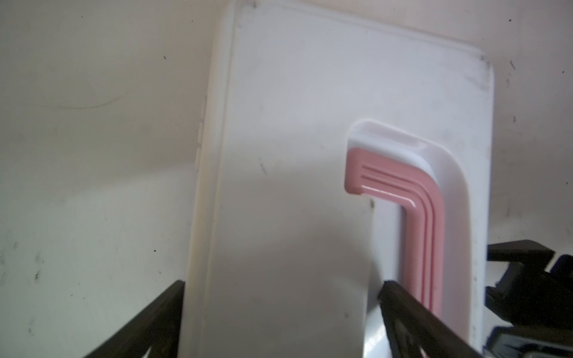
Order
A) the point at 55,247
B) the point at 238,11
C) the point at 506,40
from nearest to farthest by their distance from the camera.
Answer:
the point at 238,11, the point at 55,247, the point at 506,40

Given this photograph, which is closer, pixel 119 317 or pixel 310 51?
pixel 310 51

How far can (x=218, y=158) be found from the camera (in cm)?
7.5

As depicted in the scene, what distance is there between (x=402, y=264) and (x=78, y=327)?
0.878 ft

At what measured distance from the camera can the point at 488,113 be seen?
96mm

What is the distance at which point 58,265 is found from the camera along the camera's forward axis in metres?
0.18

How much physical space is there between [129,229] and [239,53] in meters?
0.19

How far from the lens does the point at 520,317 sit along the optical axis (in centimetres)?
17.5

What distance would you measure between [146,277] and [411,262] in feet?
0.71

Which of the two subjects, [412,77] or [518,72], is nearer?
[412,77]

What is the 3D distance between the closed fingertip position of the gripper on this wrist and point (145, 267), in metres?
0.16

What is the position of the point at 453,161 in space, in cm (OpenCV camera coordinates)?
(7.8, -0.7, 9.3)

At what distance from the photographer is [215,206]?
7.3 centimetres

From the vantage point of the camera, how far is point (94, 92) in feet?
0.61

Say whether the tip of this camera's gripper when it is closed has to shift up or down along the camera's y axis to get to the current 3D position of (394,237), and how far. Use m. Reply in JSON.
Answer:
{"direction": "up", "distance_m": 0.024}

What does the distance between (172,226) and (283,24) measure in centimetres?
18.4

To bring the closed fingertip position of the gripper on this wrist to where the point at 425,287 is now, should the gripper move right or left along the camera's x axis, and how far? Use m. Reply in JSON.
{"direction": "right", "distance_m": 0.065}

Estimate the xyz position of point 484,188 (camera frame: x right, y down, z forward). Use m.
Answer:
(0.094, 0.004, 0.095)

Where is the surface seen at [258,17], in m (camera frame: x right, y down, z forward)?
(-0.011, -0.060, 0.079)

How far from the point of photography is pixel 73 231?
0.587 feet

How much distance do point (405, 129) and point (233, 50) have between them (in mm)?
79

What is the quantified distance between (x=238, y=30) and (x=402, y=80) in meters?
0.07

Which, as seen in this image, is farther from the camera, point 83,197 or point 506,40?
point 506,40

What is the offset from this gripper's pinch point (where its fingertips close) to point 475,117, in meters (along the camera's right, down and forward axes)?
(0.092, -0.078, 0.001)

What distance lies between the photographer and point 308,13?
83 millimetres

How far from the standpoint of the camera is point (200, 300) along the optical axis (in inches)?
2.81

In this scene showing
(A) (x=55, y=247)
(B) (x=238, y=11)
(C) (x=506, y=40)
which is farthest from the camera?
(C) (x=506, y=40)
